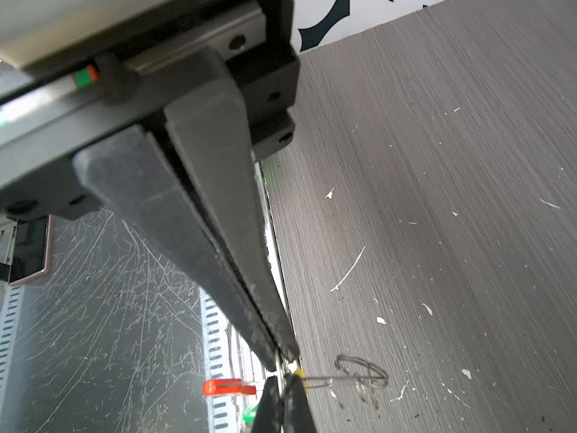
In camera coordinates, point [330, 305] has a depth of 15.2 in.
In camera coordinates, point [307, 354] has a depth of 14.4 in.
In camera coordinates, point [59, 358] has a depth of 16.7 in.
